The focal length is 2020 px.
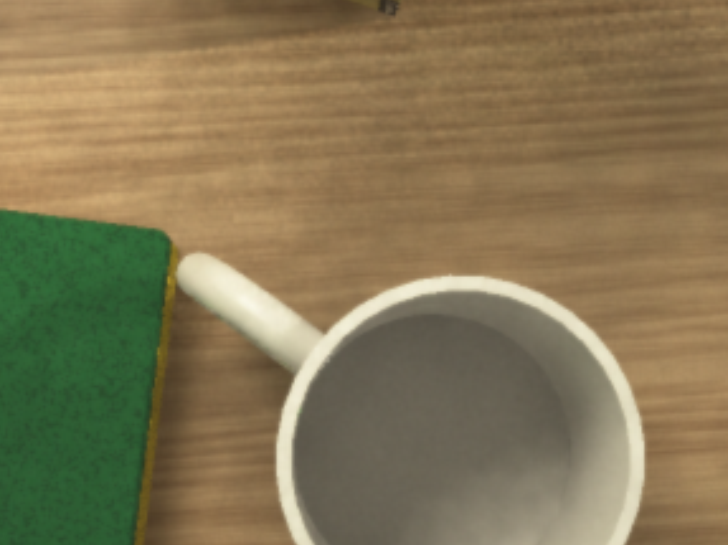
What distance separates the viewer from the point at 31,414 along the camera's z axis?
1.569ft

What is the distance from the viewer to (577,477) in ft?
1.628

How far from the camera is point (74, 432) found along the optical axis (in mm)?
478

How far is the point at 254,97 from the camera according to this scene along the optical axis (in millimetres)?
521

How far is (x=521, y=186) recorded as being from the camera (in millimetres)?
521

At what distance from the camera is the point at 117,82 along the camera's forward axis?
1.708ft

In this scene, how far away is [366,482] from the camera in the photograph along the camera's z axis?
0.511 meters
